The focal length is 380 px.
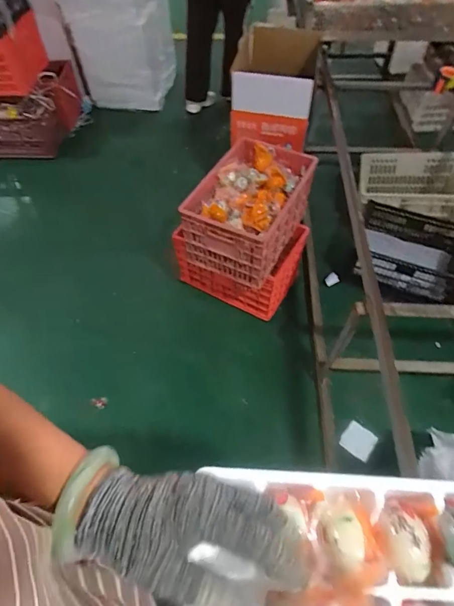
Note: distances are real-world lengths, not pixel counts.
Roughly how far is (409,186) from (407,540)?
196.4 cm

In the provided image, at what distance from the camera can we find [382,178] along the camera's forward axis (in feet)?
6.422

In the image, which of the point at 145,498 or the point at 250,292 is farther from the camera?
the point at 250,292

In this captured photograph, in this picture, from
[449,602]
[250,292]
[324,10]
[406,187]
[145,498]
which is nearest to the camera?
[145,498]

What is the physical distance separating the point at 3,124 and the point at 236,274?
5.846 ft

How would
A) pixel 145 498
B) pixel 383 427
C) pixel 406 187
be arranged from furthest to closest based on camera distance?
pixel 406 187, pixel 383 427, pixel 145 498

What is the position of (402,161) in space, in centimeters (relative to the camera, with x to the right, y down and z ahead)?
(87.0, -70.5, 188.4)

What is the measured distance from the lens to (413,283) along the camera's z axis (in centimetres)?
157.2

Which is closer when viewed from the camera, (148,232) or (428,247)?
(428,247)

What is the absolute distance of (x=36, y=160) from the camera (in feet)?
6.992

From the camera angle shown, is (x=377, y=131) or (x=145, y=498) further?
(x=377, y=131)

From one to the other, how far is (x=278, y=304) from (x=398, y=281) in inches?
20.24

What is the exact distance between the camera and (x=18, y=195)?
6.984 feet

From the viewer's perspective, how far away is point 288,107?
151.8 centimetres

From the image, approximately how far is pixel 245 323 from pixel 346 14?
4.706 feet

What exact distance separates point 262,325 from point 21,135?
1.800 m

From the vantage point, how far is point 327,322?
1.665 meters

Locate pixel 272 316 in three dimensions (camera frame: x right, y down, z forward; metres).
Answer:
(0.193, 0.058, 1.592)

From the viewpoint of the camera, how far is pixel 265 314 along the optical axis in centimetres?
158.5

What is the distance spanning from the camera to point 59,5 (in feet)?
6.316

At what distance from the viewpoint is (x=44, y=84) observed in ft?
7.029

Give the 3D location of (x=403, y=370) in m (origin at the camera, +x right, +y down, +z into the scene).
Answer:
(0.596, 0.228, 1.279)

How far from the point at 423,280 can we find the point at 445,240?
0.339m
